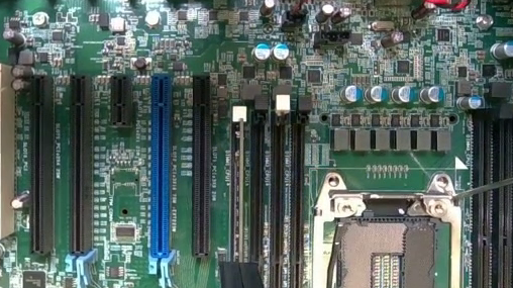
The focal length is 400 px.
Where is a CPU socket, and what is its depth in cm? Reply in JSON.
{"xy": [388, 259], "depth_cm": 20.4}
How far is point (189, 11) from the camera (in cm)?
20.6
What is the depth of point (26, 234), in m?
0.206
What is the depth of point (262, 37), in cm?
20.5
